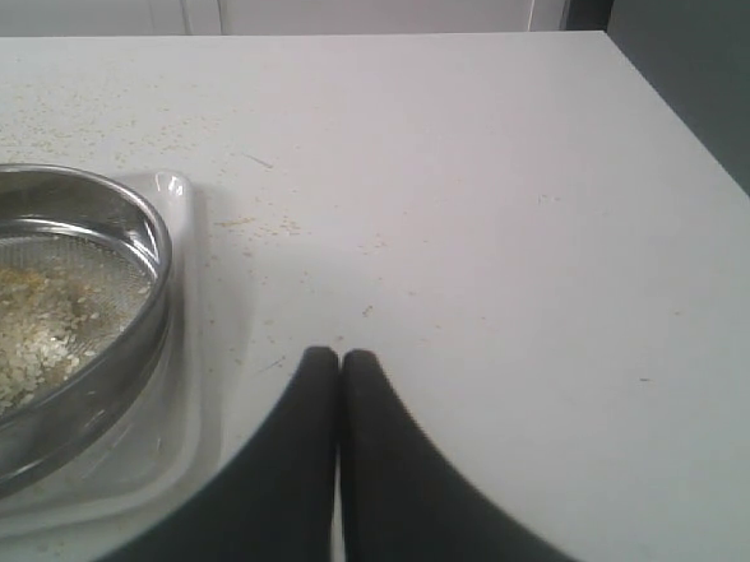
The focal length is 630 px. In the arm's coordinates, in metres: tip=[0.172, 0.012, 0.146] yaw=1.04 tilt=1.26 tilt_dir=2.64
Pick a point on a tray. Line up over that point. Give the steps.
Tray: pixel (183, 410)
Where the gripper would land: below the image
Error right in the image ≈ -0.086 m
Error up in the image ≈ 0.113 m
Image right, in the arm's axes = (cos(yaw), sin(yaw)) = (cos(1.04), sin(1.04)) = (0.506, 0.862)
Image up, in the arm's axes = (-sin(yaw), cos(yaw)) = (-0.862, 0.506)
Move = error right * image right + error up * image up = -0.086 * (0.506, 0.862) + 0.113 * (-0.862, 0.506) = (-0.141, -0.017) m
New position = tip + move = (0.172, 0.012) + (-0.141, -0.017) = (0.031, -0.005) m
Distance to move = sqrt((-0.141)^2 + (-0.017)^2) = 0.142 m
Lined up already (within 0.02 m)? 0.142 >= 0.02, so no
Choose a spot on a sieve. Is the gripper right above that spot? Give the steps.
Sieve: pixel (126, 372)
Where the gripper would land: below the image
Error right in the image ≈ -0.105 m
Error up in the image ≈ 0.114 m
Image right, in the arm's axes = (cos(yaw), sin(yaw)) = (cos(1.04), sin(1.04)) = (0.506, 0.862)
Image up, in the arm's axes = (-sin(yaw), cos(yaw)) = (-0.862, 0.506)
Move = error right * image right + error up * image up = -0.105 * (0.506, 0.862) + 0.114 * (-0.862, 0.506) = (-0.151, -0.033) m
New position = tip + move = (0.172, 0.012) + (-0.151, -0.033) = (0.021, -0.021) m
Distance to move = sqrt((-0.151)^2 + (-0.033)^2) = 0.155 m
Lined up (within 0.02 m)? 0.155 >= 0.02, so no
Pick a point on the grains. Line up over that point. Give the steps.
Grains: pixel (10, 320)
Where the gripper would land: below the image
Error right in the image ≈ -0.182 m
Error up in the image ≈ 0.160 m
Image right, in the arm's axes = (cos(yaw), sin(yaw)) = (cos(1.04), sin(1.04)) = (0.506, 0.862)
Image up, in the arm's axes = (-sin(yaw), cos(yaw)) = (-0.862, 0.506)
Move = error right * image right + error up * image up = -0.182 * (0.506, 0.862) + 0.160 * (-0.862, 0.506) = (-0.230, -0.076) m
New position = tip + move = (0.172, 0.012) + (-0.230, -0.076) = (-0.058, -0.064) m
Distance to move = sqrt((-0.230)^2 + (-0.076)^2) = 0.242 m
Lined up already (within 0.02 m)? 0.242 >= 0.02, so no
